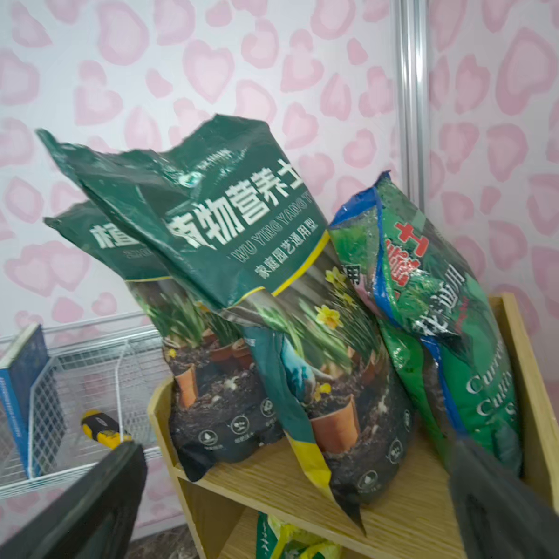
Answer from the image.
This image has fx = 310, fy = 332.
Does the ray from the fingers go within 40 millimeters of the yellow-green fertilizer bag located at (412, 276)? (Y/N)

N

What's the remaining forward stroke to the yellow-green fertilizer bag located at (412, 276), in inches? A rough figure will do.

Along where the gripper points, the separation between its tips and the yellow-green fertilizer bag located at (412, 276) is 6 inches.

